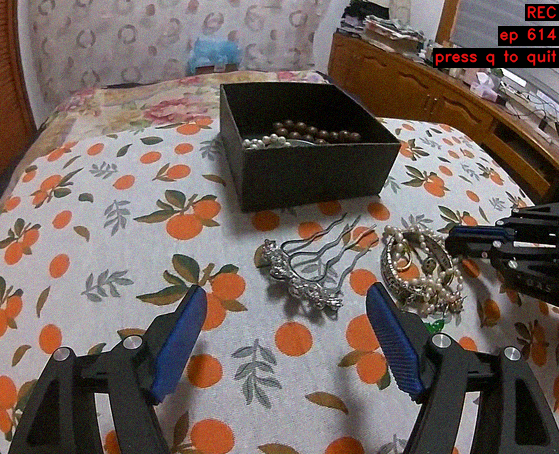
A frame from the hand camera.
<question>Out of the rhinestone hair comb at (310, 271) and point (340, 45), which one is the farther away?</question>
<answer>point (340, 45)</answer>
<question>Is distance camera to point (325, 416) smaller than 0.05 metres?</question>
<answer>no</answer>
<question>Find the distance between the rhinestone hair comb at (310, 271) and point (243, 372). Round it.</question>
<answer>approximately 0.08 metres</answer>
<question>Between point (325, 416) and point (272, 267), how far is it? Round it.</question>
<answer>approximately 0.10 metres</answer>
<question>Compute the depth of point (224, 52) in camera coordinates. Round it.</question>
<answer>approximately 1.61 metres</answer>
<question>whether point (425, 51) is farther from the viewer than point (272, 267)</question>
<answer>yes</answer>
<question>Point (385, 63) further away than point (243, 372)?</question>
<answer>yes</answer>
